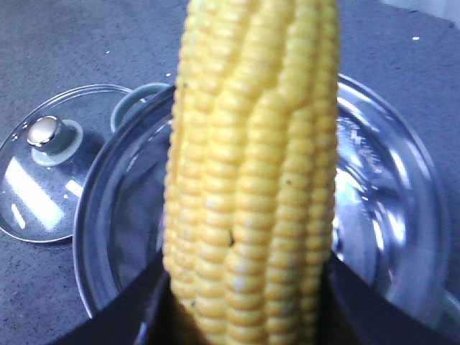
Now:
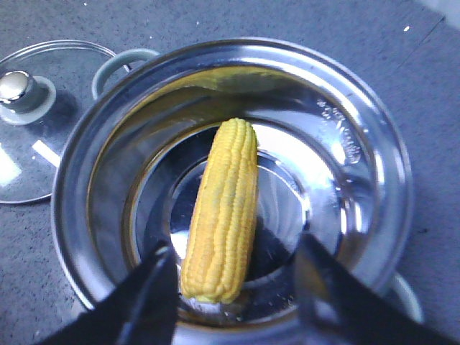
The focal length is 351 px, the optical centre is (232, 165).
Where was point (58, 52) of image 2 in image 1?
[85, 96]
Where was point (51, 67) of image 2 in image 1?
[79, 111]
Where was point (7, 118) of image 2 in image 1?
[40, 160]
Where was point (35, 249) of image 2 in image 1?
[69, 287]
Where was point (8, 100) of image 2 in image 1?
[40, 144]
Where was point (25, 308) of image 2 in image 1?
out of view
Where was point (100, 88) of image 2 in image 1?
[118, 122]
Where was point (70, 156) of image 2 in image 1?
[91, 189]
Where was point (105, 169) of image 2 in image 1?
[125, 199]
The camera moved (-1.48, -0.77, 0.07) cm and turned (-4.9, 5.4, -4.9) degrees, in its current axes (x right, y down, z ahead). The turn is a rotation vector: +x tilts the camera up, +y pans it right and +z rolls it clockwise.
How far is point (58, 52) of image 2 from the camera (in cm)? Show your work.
Match in image 1: (85, 96)
Lens distortion: small
Without the rotation = (85, 96) rotated by (4.9, -5.4, 4.9) degrees = (49, 46)
Shift in x = 49 - 58 = -9 px, too small to triangulate
Depth ≈ 48.6 cm
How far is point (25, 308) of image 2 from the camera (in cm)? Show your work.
Match in image 1: out of view, so can't triangulate
Depth ≈ 33.6 cm
